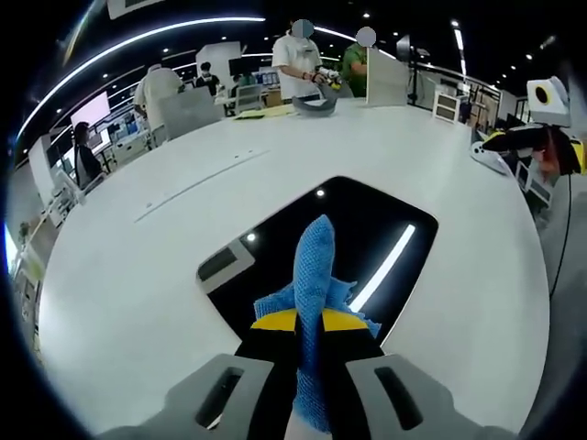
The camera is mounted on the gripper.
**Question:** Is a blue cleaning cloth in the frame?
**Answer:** yes

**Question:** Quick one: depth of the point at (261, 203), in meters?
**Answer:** 0.238 meters

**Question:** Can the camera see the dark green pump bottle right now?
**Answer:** no

